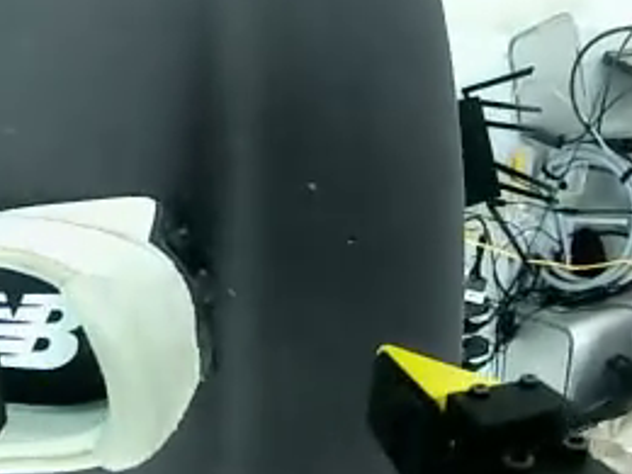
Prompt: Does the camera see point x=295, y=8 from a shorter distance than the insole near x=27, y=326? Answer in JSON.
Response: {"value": false}

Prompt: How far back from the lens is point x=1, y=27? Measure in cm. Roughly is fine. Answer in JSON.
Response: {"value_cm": 18}

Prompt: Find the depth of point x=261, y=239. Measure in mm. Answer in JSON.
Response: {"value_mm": 224}

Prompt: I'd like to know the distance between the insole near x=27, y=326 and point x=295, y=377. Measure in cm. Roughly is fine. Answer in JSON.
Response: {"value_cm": 12}

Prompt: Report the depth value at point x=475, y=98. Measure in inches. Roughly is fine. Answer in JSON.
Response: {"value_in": 37}

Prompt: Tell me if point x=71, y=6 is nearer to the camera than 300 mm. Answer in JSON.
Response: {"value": true}

